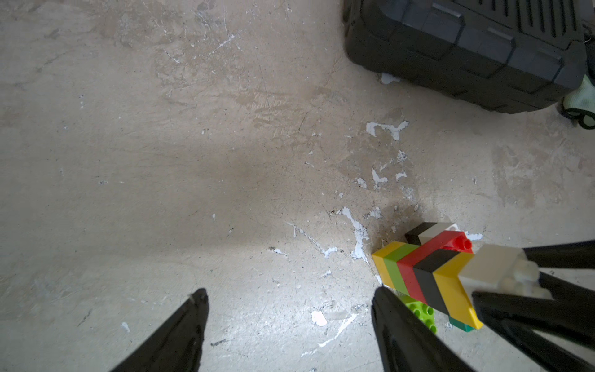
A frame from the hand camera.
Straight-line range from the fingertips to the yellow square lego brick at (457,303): 111 mm.
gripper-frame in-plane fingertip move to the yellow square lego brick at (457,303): Right 103 mm / down 35 mm.
